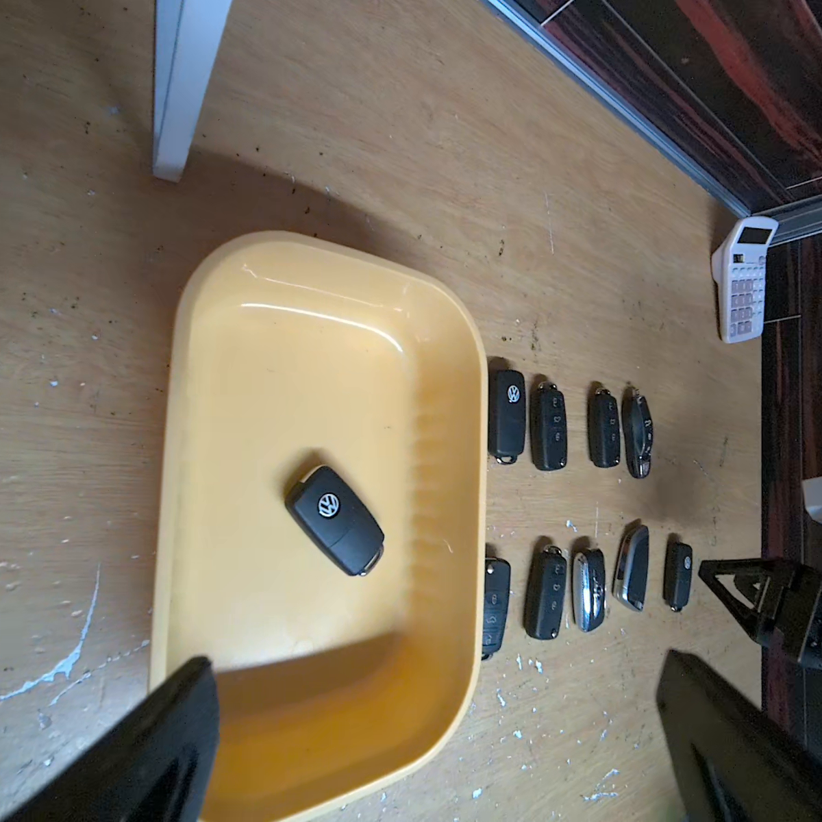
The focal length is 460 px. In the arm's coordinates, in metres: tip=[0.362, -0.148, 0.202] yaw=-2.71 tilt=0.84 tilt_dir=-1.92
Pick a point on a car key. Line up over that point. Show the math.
Car key: pixel (323, 503)
Going straight down, the gripper lands at: (214, 544)
Gap right in the picture ~ 0.054 m
Gap up in the picture ~ 0.018 m
Picture right, in the arm's axes = (cos(yaw), sin(yaw)) = (cos(-2.71), sin(-2.71)) = (-0.908, -0.418)
Picture up, in the arm's axes = (-sin(yaw), cos(yaw)) = (0.418, -0.908)
Move = gap right * picture right + gap up * picture up = 0.054 * (-0.908, -0.418) + 0.018 * (0.418, -0.908) = (-0.042, -0.039) m
Target = tip + move = (0.362, -0.148) + (-0.042, -0.039) = (0.320, -0.187) m
Distance to move = sqrt((-0.042)**2 + (-0.039)**2) = 0.057 m
Lined up already (within 0.02 m)? 0.057 >= 0.02, so no
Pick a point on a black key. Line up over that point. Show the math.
Black key: pixel (496, 569)
Going straight down, the gripper lands at: (214, 544)
Gap right in the picture ~ 0.195 m
Gap up in the picture ~ -0.036 m
Picture right, in the arm's axes = (cos(yaw), sin(yaw)) = (cos(-2.71), sin(-2.71)) = (-0.908, -0.418)
Picture up, in the arm's axes = (-sin(yaw), cos(yaw)) = (0.418, -0.908)
Move = gap right * picture right + gap up * picture up = 0.195 * (-0.908, -0.418) + (-0.036) * (0.418, -0.908) = (-0.192, -0.049) m
Target = tip + move = (0.362, -0.148) + (-0.192, -0.049) = (0.170, -0.197) m
Distance to move = sqrt((-0.192)**2 + (-0.049)**2) = 0.198 m
Lined up already (within 0.02 m)? 0.198 >= 0.02, so no
